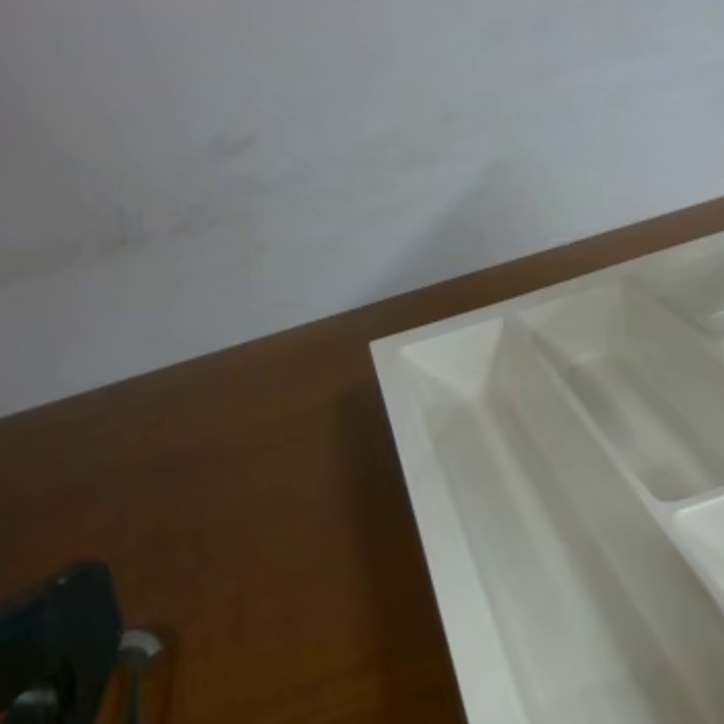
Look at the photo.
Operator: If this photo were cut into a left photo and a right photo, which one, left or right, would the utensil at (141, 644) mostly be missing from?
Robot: Right.
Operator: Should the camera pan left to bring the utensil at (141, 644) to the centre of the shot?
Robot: Yes.
